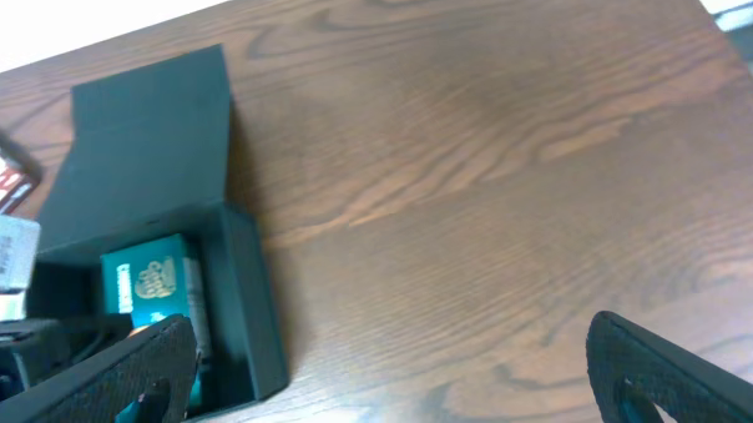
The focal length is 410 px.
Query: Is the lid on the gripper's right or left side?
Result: Left
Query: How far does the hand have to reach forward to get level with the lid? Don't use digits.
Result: Thirty-two centimetres
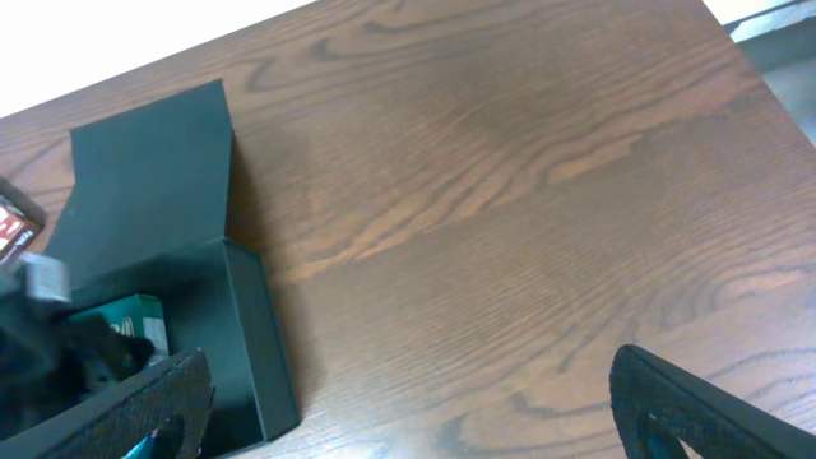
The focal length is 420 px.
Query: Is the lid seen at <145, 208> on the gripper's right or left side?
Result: Left
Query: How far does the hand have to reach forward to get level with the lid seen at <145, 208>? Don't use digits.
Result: Thirty-two centimetres
